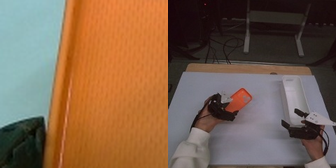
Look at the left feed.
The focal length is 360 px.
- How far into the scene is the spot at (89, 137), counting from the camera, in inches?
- Around 4in.
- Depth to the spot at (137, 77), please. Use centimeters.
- That's 10cm.
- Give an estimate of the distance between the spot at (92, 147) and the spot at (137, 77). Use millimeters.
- I'd say 23mm.
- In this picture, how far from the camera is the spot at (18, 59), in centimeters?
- The camera is 24cm from the spot at (18, 59).
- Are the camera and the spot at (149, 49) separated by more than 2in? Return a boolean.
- true
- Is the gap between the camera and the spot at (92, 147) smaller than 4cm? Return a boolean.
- false
